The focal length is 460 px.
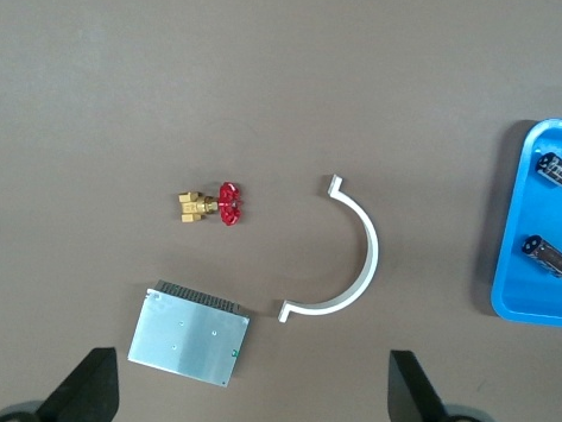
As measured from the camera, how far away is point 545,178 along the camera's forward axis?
59.8 cm

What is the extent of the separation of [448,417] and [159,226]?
511mm

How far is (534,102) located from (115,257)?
1.871 ft

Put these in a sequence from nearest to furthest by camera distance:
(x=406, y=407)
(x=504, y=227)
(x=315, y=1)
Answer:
(x=406, y=407) → (x=315, y=1) → (x=504, y=227)

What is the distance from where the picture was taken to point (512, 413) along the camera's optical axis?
2.159 feet

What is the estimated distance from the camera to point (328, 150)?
57.9cm

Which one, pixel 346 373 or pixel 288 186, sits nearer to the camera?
pixel 288 186

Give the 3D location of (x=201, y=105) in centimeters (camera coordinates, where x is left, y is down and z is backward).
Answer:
(9.7, -13.0, -56.1)

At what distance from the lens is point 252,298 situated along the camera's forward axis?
60.8 centimetres

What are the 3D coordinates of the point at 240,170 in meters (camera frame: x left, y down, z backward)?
(0.051, -0.051, -0.577)

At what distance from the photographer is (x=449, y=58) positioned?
1.859ft

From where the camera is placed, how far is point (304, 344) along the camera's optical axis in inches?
24.49

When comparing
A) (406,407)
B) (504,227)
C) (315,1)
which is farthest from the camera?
(504,227)

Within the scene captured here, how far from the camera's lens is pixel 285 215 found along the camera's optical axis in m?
0.590

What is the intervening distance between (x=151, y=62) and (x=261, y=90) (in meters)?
0.137

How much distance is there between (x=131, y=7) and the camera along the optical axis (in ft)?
1.762

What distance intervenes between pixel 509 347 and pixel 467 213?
204 millimetres

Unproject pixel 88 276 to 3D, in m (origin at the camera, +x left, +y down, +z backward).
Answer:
(0.247, 0.084, -0.591)

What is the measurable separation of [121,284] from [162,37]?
313mm

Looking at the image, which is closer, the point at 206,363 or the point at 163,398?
the point at 206,363

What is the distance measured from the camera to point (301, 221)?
59.3cm

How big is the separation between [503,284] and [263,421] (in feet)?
1.211
